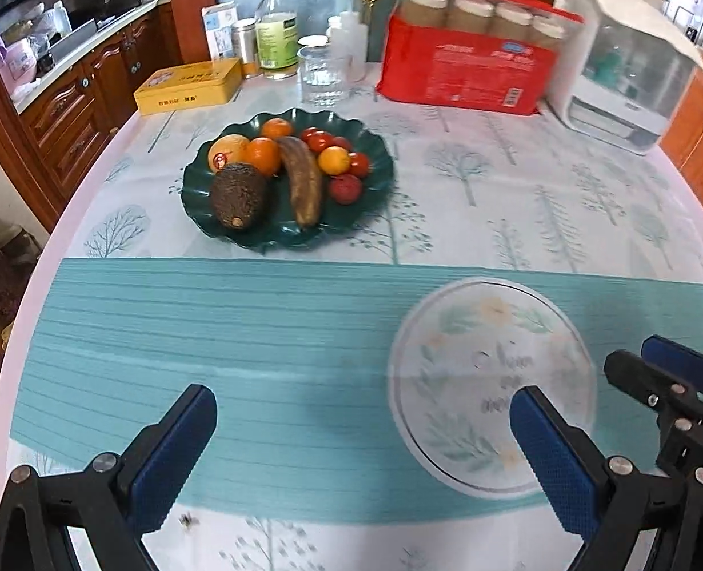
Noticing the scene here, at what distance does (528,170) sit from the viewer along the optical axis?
431 mm

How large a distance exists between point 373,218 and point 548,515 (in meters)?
0.334

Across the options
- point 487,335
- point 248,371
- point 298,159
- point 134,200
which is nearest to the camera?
point 248,371

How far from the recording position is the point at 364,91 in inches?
20.70

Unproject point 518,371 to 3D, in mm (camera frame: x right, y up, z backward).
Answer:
(147, -76, -280)

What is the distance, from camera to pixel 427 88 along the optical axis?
1.561 ft

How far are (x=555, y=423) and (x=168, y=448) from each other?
0.351 ft

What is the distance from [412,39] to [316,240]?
0.322 metres

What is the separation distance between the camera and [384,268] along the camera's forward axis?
33.3 cm

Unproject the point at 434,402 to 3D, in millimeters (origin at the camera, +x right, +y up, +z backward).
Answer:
(66, -93, -266)

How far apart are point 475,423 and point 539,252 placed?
0.207 m

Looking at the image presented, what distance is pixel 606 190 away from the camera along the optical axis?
0.426m

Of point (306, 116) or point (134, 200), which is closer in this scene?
point (134, 200)

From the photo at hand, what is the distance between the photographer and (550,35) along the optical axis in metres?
0.368

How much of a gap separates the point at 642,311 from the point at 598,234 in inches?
4.67

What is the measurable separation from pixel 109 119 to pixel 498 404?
1813 millimetres

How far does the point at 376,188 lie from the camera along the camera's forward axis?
0.367 metres

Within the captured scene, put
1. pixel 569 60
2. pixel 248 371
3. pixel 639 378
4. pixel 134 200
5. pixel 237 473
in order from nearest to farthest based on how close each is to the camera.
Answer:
1. pixel 639 378
2. pixel 237 473
3. pixel 248 371
4. pixel 134 200
5. pixel 569 60

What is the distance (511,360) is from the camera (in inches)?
11.24

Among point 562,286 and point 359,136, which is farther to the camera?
point 359,136

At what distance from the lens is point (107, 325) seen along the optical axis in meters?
0.290

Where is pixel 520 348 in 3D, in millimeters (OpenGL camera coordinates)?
(154, -57, -291)

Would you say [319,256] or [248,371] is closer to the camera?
[248,371]
